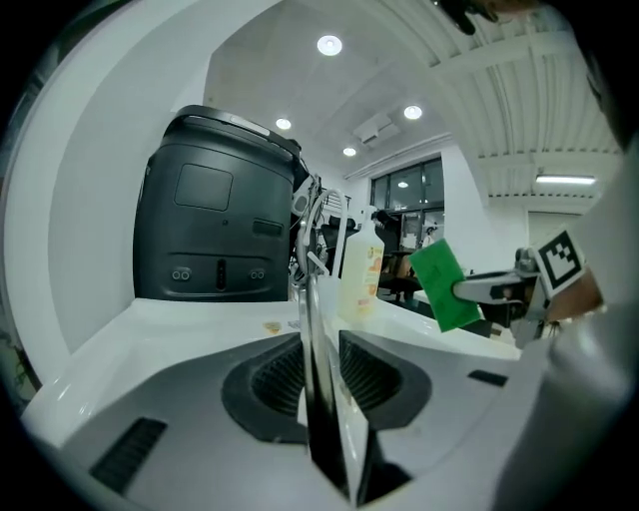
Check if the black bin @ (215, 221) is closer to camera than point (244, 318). no
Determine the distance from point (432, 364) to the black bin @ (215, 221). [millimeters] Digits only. 509
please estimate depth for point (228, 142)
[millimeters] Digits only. 362
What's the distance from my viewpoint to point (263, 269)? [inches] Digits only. 19.7
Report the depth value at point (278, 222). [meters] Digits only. 0.535
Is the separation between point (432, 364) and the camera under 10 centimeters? yes
